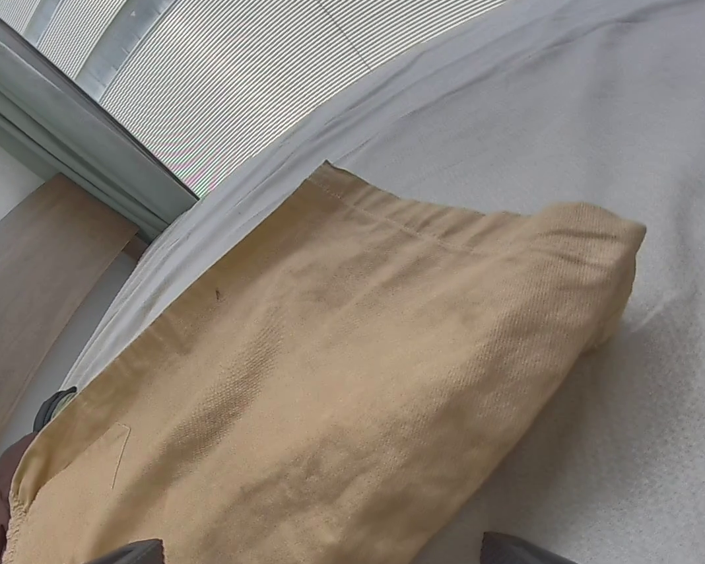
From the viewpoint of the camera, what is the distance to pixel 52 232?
36.15 inches

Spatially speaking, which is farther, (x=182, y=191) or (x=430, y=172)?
(x=182, y=191)

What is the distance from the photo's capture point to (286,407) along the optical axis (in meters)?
0.122

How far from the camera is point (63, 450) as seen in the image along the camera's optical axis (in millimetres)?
233

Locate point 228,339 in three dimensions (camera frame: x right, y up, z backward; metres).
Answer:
(-0.085, -0.037, -0.222)

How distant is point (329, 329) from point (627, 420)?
0.119m

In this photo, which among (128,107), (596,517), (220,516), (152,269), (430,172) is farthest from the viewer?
(128,107)

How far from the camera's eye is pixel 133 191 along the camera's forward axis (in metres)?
1.104

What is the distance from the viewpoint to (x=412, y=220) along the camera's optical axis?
0.180 metres

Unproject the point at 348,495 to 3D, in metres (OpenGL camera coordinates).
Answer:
(0.000, -0.051, -0.072)

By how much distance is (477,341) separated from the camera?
0.260 feet

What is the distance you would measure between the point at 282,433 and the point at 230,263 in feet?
0.617

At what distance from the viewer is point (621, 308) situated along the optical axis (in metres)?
0.080

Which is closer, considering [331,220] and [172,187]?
[331,220]

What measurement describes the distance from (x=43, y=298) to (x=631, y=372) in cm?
123.4

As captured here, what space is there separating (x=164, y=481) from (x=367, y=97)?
0.628 m

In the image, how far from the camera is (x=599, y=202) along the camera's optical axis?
12.8 cm

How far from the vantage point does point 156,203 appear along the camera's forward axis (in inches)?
45.15

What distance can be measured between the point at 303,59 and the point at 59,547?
1.199 meters

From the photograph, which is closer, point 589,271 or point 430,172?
point 589,271

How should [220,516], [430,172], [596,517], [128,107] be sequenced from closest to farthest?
1. [596,517]
2. [220,516]
3. [430,172]
4. [128,107]

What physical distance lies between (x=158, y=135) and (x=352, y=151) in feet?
3.537

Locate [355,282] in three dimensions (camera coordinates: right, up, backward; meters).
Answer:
(0.002, 0.000, -0.173)
